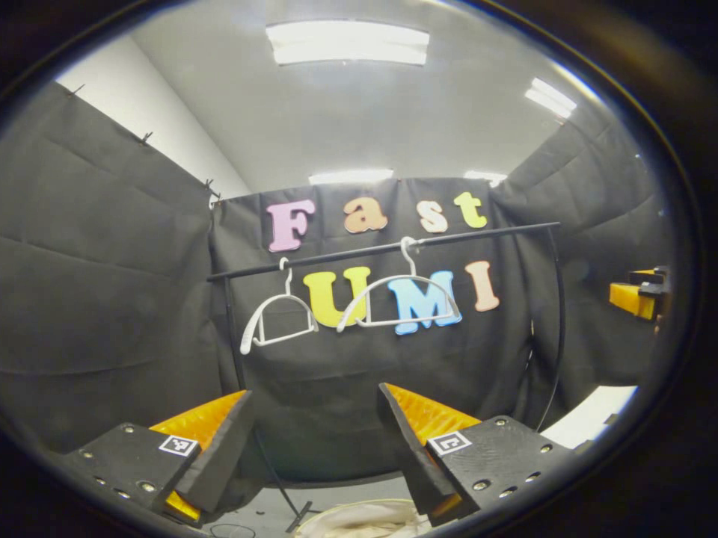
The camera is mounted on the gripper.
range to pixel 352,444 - 0.92 m
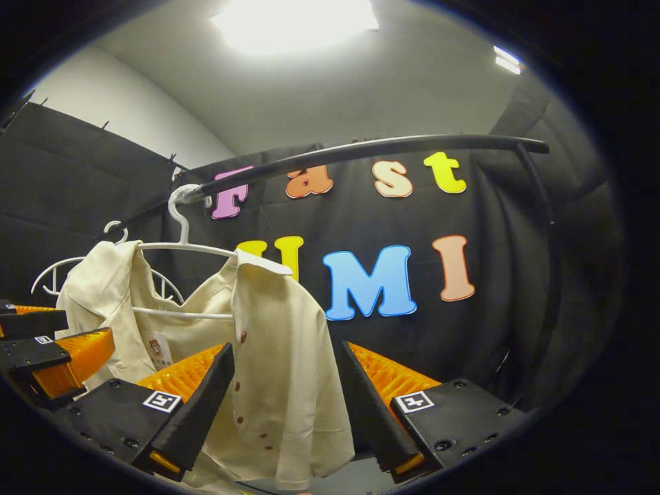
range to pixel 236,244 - 0.96 m
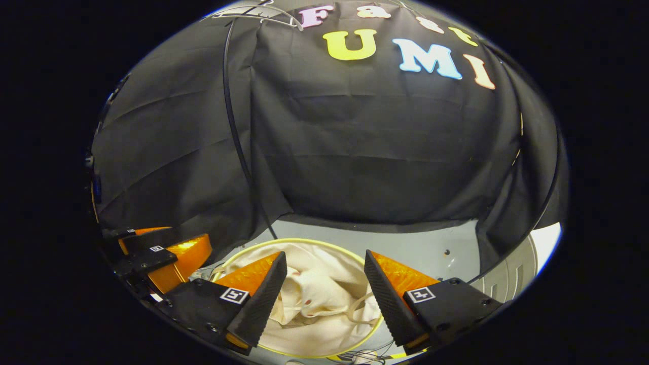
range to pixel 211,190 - 0.69 m
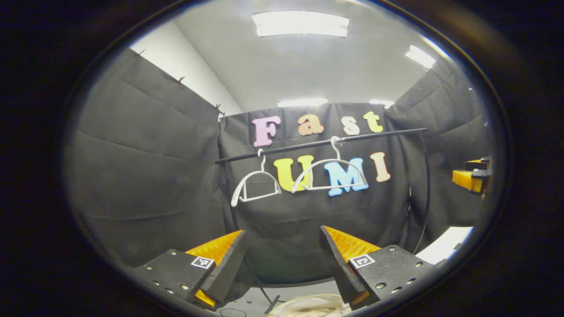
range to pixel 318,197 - 1.10 m
